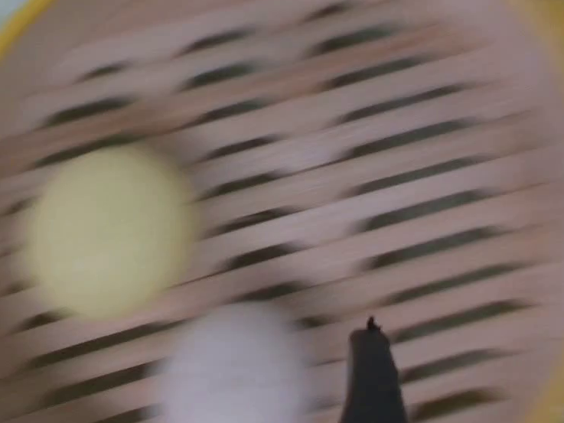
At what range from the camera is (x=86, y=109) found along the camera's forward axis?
9.15 inches

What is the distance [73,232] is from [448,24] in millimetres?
145

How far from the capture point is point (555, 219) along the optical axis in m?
0.24

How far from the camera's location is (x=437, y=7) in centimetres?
24.6

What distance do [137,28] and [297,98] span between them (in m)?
0.06

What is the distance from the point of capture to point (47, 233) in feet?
0.67

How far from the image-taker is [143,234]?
0.659 feet

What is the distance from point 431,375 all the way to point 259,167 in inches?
3.46

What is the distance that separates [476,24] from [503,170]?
0.169 feet

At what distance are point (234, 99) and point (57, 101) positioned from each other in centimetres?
5.9

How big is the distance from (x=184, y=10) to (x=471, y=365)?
152 mm

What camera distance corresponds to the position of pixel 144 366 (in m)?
0.23

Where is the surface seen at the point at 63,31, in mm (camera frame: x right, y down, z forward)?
(-69, -57, 217)

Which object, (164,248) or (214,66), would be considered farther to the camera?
(214,66)

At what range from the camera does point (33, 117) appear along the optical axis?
0.730 feet

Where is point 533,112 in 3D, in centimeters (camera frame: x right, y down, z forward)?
(8.4, -3.3, 23.8)

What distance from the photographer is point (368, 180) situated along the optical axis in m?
0.24

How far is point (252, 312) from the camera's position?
217 mm

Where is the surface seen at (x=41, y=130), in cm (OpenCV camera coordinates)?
(-7.9, -2.7, 22.5)
